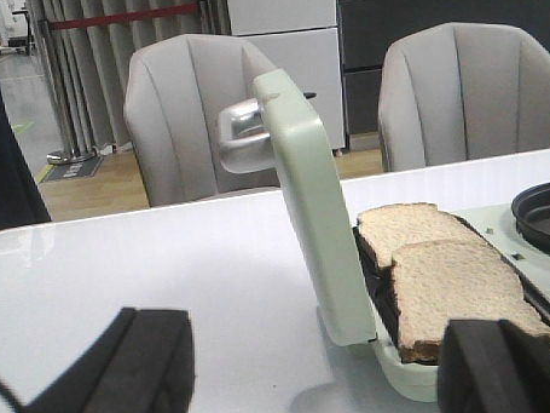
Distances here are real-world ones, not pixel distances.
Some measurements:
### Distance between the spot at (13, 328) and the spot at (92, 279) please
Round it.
It comes to 4 inches.

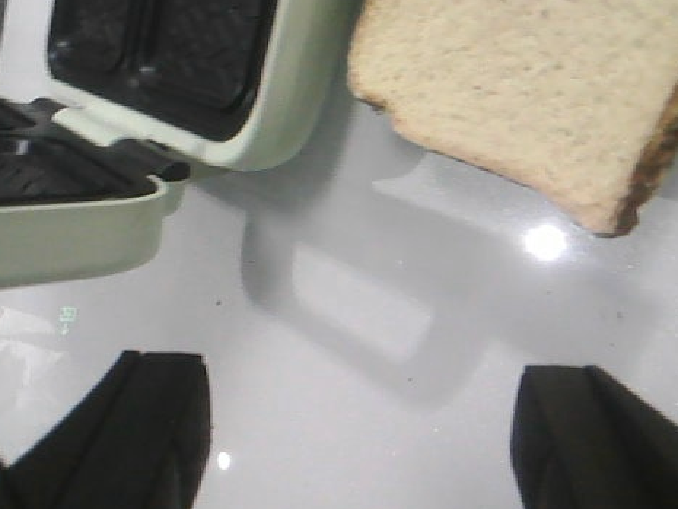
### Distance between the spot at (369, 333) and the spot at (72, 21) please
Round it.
It comes to 11 inches.

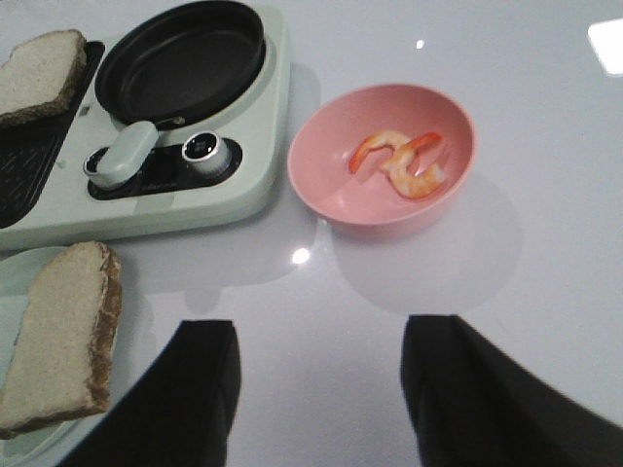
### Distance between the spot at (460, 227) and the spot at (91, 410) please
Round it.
It comes to 11 inches.

